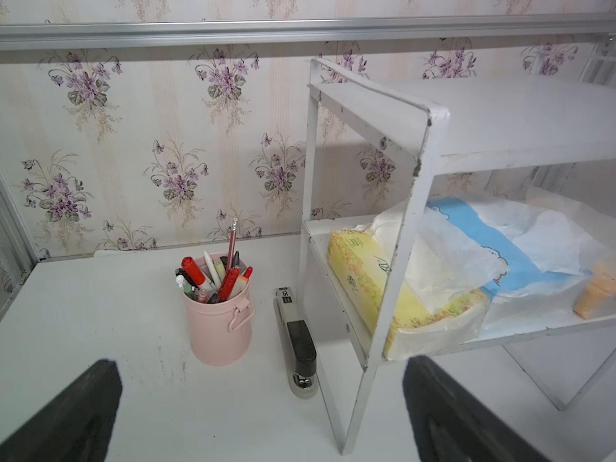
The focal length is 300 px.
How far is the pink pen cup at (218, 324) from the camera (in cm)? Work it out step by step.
True size ≈ 8.4 cm
Opposite edges: (189, 330), (251, 318)
Apparent size = √((251 - 189)² + (330 - 318)²) = 63 px
Depth = focal length × true size / apparent size = 300 × 8.4 / 63 = 40.0 cm
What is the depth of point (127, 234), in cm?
62.9
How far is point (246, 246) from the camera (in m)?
0.635
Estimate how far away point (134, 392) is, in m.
0.389
